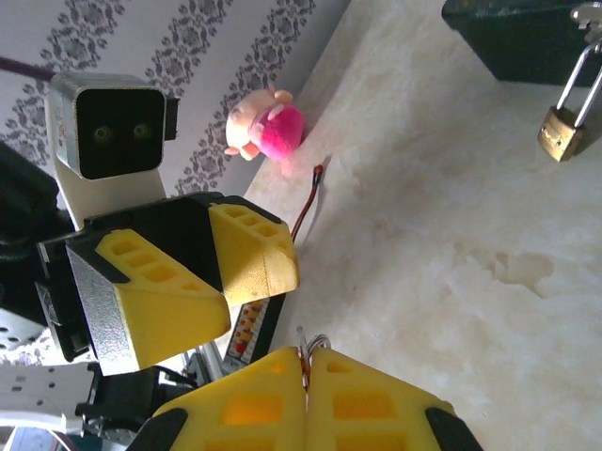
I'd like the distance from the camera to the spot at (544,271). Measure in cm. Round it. 24
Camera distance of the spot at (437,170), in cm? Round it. 34
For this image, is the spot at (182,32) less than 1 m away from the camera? Yes.
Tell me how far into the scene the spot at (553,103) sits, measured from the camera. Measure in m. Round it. 0.28
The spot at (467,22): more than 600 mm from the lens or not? No.
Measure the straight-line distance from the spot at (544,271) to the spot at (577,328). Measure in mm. 40
